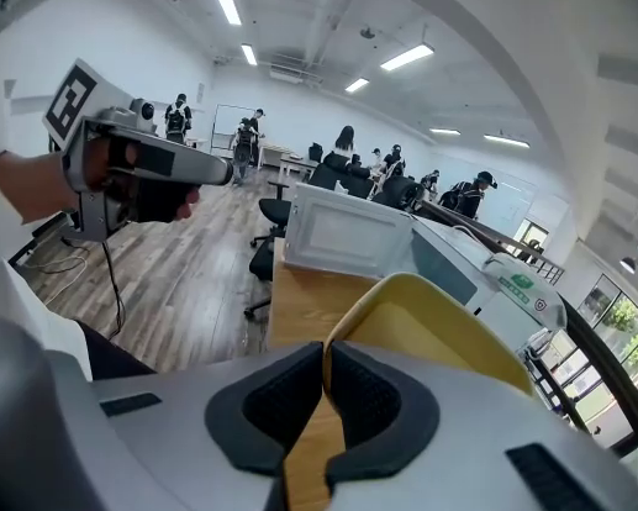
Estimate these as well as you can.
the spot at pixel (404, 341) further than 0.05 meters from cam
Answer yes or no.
Yes.
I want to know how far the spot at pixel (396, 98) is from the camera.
Approximately 4.10 meters.
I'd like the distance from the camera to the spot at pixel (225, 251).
Depth: 1.77 meters.
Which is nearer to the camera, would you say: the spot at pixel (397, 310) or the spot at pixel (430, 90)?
The spot at pixel (397, 310) is in front.
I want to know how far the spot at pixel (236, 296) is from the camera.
Around 1.36 meters.
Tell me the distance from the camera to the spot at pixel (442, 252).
Looks like 0.41 meters.
